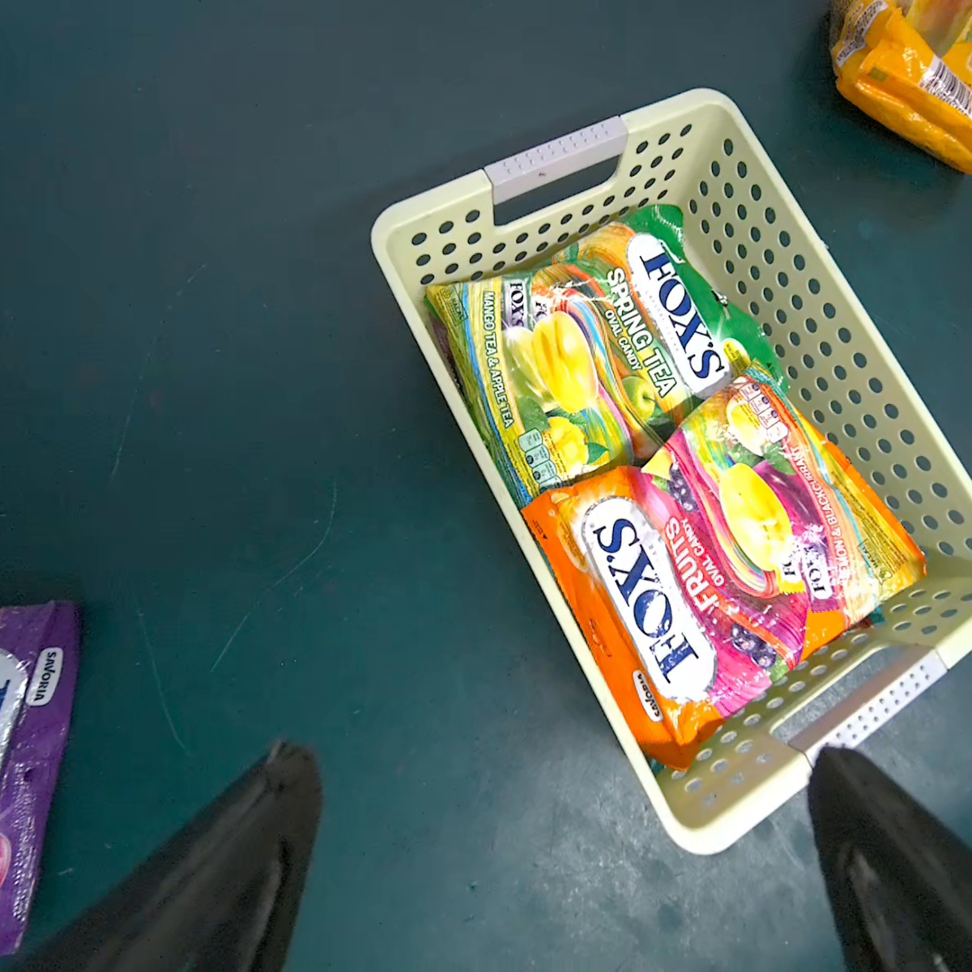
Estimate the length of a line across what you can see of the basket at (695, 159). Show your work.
True size ≈ 29.7 cm
Edge pixels: (557, 139), (864, 738)
Size in the image = sqrt((864 - 557)^2 + (738 - 139)^2) = 673 px
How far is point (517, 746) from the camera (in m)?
0.285
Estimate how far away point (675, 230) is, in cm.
32.7
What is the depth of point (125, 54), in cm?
33.4
